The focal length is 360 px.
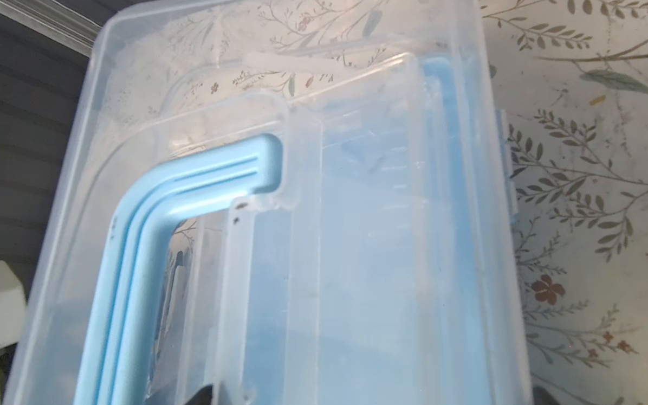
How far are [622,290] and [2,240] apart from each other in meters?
0.851

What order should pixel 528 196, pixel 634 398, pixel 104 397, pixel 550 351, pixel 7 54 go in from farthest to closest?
pixel 7 54, pixel 528 196, pixel 550 351, pixel 634 398, pixel 104 397

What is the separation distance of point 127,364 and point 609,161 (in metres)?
0.216

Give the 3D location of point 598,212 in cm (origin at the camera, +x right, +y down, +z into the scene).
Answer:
(14.0, 0.5, 16.6)

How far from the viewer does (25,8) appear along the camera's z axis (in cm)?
70.8

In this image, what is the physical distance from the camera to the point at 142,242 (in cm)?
11.2

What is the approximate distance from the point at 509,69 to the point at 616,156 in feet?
0.270

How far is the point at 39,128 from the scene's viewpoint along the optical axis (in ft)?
2.385

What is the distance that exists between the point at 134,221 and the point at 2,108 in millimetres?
765

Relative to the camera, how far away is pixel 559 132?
7.38 inches

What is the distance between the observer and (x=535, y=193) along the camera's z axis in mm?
189

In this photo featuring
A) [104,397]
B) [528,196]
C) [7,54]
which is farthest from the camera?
[7,54]

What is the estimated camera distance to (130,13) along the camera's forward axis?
0.137 m

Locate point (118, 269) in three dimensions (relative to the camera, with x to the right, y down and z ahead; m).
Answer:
(-0.055, 0.017, 0.111)

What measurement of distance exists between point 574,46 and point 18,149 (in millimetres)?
834

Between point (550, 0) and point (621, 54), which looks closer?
point (621, 54)

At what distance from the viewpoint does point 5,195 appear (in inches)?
27.19

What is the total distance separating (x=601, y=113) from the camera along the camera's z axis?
0.575ft

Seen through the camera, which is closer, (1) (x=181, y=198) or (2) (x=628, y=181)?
(1) (x=181, y=198)

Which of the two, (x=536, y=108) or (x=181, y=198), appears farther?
(x=536, y=108)

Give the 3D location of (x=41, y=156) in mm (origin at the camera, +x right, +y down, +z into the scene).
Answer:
(-490, -77, 726)

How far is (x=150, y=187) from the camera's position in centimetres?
11.4

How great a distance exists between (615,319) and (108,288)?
201 millimetres
